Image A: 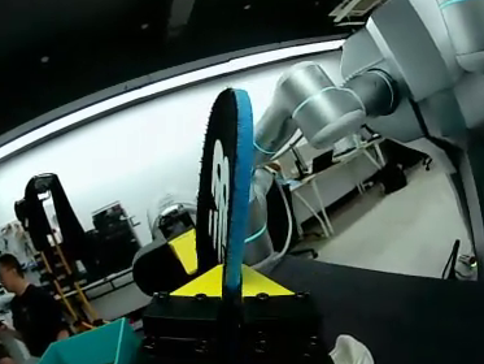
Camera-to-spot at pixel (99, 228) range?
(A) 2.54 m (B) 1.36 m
(A) 2.54 m
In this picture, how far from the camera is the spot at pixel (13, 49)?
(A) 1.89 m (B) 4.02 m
(A) 1.89 m
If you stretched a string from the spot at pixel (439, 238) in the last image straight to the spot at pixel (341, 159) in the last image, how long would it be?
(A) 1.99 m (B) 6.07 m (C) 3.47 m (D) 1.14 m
(A) 1.99 m
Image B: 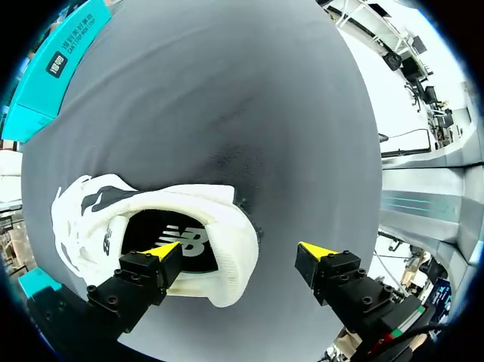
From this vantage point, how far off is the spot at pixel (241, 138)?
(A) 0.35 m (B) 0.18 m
(B) 0.18 m
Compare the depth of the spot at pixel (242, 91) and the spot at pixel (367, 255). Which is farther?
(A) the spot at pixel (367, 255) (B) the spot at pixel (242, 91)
(A) the spot at pixel (367, 255)
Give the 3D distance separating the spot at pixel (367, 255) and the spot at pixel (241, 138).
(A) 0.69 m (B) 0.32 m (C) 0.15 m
(B) 0.32 m
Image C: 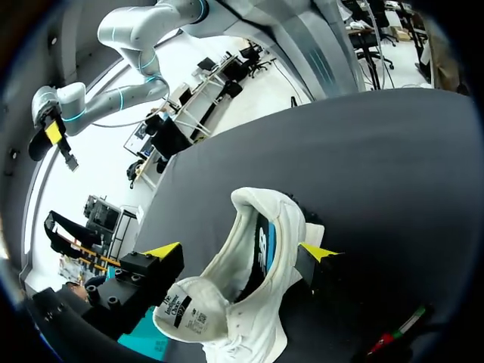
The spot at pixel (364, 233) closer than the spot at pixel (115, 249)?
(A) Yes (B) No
(A) Yes
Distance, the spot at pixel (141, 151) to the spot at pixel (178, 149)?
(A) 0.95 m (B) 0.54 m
(A) 0.95 m
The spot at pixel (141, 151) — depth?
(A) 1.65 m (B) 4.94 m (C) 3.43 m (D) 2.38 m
(D) 2.38 m
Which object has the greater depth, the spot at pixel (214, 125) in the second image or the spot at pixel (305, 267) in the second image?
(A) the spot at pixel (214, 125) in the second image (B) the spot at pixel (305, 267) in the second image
(A) the spot at pixel (214, 125) in the second image
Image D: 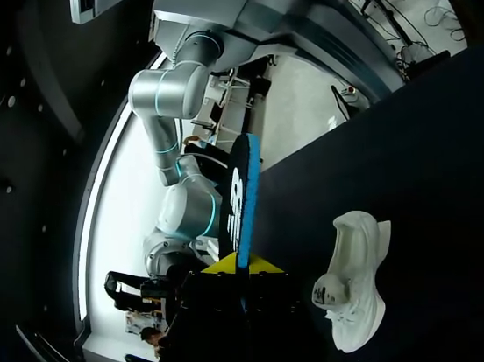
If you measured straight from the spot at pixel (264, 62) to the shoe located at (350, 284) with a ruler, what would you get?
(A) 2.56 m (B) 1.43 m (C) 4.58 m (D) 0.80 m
(C) 4.58 m
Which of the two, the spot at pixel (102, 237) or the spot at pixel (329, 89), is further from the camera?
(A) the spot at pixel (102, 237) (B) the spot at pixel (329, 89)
(A) the spot at pixel (102, 237)
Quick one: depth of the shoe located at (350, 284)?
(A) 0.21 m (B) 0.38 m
(A) 0.21 m
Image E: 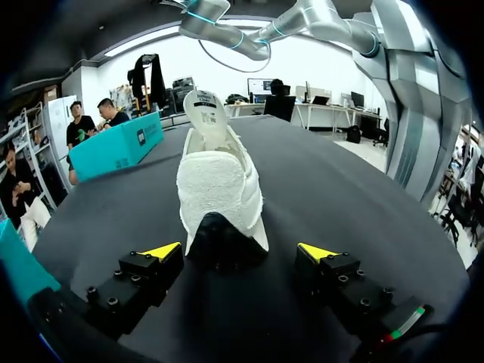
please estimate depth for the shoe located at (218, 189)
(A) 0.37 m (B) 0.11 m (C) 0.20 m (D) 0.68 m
(B) 0.11 m
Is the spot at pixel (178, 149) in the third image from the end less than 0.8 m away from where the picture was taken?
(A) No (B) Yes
(A) No
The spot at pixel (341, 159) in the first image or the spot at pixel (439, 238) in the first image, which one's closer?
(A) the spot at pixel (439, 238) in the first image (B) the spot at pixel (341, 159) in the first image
(A) the spot at pixel (439, 238) in the first image
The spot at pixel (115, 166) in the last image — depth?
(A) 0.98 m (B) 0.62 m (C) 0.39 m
(C) 0.39 m
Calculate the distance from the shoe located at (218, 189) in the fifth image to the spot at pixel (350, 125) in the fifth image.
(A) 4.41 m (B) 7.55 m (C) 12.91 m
(A) 4.41 m
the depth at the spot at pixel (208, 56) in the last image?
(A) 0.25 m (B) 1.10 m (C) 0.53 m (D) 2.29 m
(D) 2.29 m
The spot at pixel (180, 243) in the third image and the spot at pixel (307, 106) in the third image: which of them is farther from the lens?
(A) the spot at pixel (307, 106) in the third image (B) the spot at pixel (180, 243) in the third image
(B) the spot at pixel (180, 243) in the third image
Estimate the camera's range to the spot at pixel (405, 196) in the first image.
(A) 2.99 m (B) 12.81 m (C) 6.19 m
(A) 2.99 m
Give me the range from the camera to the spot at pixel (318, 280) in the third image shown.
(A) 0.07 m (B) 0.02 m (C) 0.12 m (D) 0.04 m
(A) 0.07 m
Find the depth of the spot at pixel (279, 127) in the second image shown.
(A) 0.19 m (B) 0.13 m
(A) 0.19 m
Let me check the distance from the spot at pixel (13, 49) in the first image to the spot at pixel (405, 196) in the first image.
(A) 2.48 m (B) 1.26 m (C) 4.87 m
(C) 4.87 m
